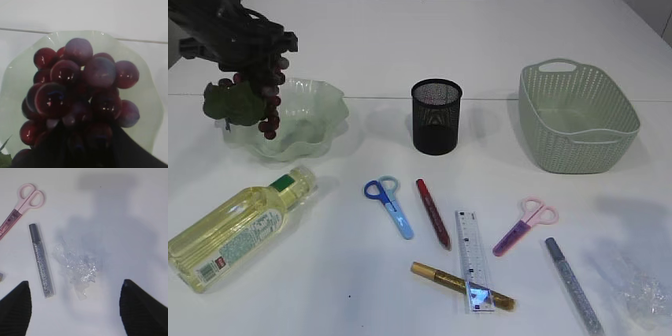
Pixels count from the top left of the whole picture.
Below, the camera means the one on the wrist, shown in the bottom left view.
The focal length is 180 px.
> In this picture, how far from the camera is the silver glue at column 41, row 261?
~0.31 meters
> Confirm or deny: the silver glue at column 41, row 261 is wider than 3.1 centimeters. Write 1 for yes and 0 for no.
0
